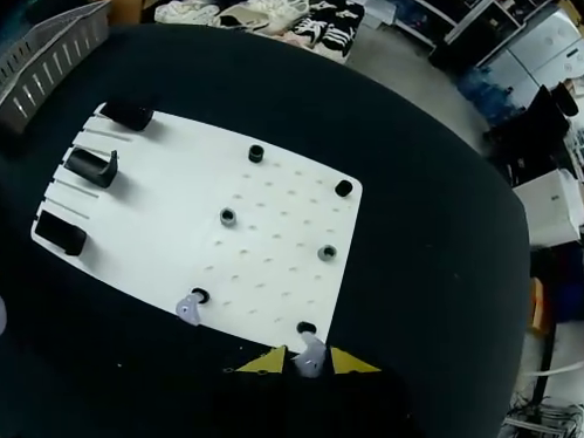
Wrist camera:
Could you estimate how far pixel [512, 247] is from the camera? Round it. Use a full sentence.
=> The camera is separated from pixel [512, 247] by 11 inches.
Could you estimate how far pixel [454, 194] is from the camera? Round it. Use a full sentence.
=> The camera is separated from pixel [454, 194] by 11 inches.
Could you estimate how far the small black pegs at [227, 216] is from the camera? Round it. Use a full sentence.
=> The camera is separated from the small black pegs at [227, 216] by 7 inches.
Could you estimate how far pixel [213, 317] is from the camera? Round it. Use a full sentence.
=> The camera is separated from pixel [213, 317] by 6 inches.
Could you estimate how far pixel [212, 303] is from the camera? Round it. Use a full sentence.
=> The camera is separated from pixel [212, 303] by 6 inches.
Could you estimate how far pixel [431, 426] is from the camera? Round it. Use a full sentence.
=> The camera is separated from pixel [431, 426] by 7 inches.
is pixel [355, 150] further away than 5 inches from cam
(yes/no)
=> yes
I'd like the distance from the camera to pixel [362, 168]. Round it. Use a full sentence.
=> The camera is separated from pixel [362, 168] by 10 inches.
